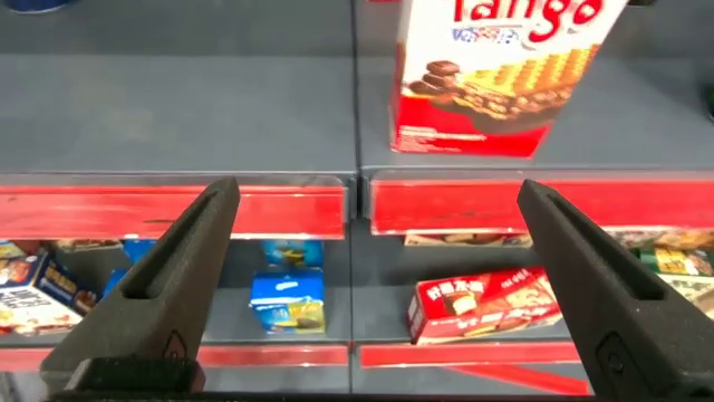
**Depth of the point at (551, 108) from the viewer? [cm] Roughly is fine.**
~22cm.

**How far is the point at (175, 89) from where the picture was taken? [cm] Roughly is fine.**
~30cm.

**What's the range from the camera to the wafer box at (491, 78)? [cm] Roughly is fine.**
~21cm.

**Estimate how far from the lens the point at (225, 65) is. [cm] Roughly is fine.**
~33cm.

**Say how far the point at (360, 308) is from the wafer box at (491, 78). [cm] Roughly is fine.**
~49cm.

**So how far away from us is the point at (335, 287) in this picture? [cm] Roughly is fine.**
~64cm.

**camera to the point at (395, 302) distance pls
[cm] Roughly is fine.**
~62cm.

